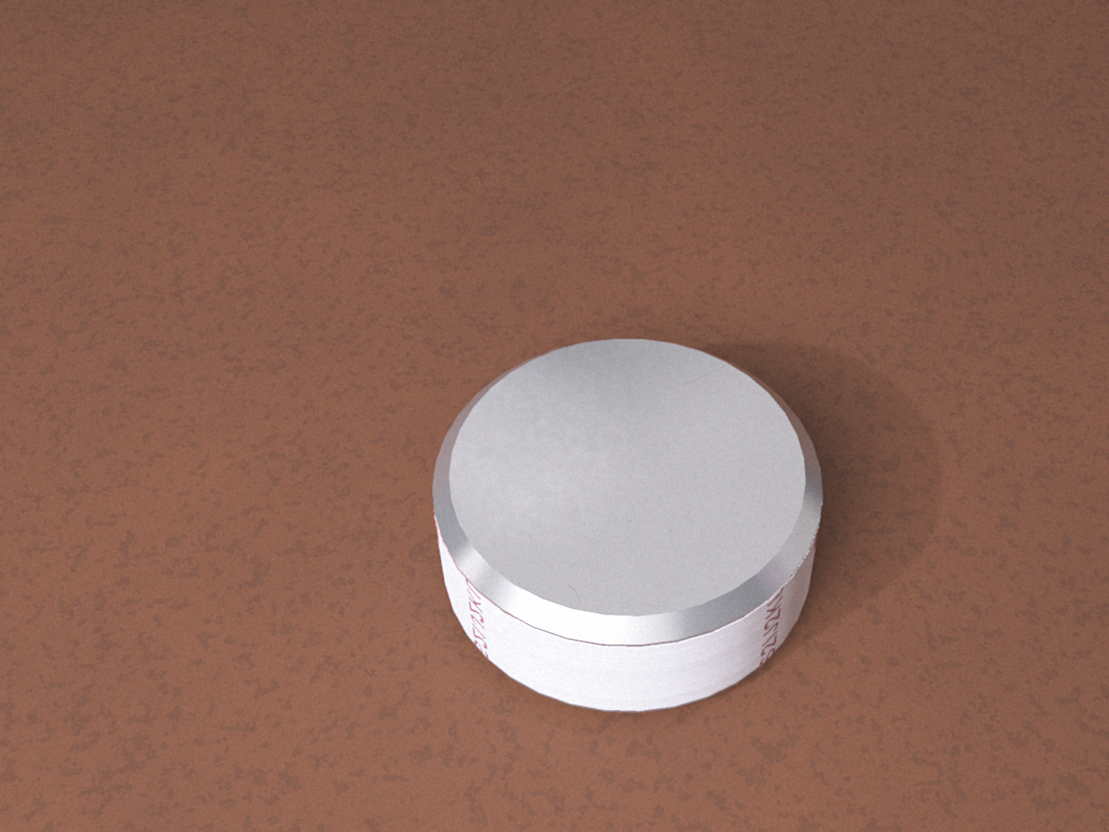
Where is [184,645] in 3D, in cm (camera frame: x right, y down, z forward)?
(-8.4, 5.2, 33.5)

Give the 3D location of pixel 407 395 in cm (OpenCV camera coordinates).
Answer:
(-3.8, -0.5, 38.3)

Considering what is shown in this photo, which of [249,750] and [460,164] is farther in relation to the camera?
[460,164]

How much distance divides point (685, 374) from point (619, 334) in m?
0.06

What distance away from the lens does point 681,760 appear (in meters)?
0.31

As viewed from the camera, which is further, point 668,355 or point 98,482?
point 98,482

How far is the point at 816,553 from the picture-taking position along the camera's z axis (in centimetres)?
34.5

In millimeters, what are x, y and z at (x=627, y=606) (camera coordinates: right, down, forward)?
(15, 38, 295)

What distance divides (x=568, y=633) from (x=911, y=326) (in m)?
0.15

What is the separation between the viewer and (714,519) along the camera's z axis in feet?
1.01

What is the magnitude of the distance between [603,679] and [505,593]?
0.090 feet

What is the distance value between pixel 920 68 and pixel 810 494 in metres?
0.21

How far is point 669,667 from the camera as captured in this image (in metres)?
0.30

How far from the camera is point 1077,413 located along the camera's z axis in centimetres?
37.0

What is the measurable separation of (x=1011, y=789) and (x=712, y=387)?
0.348 feet

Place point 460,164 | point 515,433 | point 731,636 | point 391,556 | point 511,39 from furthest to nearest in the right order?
1. point 511,39
2. point 460,164
3. point 391,556
4. point 515,433
5. point 731,636

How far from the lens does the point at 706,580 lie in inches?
11.77

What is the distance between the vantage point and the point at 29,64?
1.593 ft

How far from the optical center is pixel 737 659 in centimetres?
31.0

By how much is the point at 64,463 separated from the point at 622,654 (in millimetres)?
160

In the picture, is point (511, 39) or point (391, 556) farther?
point (511, 39)

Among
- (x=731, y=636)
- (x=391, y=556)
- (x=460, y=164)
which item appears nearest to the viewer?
(x=731, y=636)

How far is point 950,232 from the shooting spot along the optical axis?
1.363 feet
